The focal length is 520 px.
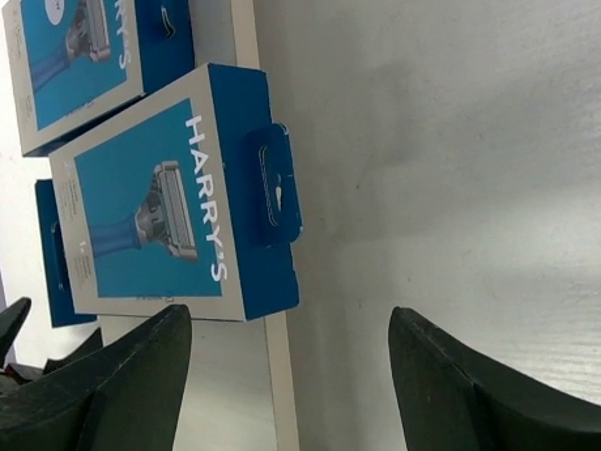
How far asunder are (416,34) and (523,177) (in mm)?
88

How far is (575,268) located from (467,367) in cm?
14.7

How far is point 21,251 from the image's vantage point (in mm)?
701

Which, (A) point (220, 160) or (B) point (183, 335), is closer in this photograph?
(B) point (183, 335)

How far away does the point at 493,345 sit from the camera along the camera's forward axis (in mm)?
242

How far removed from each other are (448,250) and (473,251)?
1.3cm

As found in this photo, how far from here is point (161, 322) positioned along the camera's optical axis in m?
0.125

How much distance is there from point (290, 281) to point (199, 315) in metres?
0.046

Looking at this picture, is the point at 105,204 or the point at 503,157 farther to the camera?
the point at 105,204

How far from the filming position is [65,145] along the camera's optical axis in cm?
32.2

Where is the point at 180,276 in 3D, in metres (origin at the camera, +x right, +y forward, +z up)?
(-0.057, 0.245, -0.025)

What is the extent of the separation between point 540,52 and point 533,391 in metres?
0.177

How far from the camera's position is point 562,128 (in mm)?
213

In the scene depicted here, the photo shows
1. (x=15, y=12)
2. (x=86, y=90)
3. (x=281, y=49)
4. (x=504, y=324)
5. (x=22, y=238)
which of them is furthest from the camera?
(x=22, y=238)

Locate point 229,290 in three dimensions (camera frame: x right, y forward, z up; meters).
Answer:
(-0.030, 0.218, -0.028)

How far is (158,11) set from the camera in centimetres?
25.6

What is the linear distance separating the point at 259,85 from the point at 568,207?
0.141 meters

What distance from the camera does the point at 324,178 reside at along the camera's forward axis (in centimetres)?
30.5

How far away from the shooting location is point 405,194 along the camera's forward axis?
26.7 cm

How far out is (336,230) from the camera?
0.992 ft

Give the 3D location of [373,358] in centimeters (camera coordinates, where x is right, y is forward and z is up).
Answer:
(4.1, 29.3, -7.6)

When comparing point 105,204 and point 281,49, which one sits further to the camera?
point 281,49

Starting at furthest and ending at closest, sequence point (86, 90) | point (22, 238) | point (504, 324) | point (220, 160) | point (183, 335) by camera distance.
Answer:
point (22, 238) → point (86, 90) → point (504, 324) → point (220, 160) → point (183, 335)
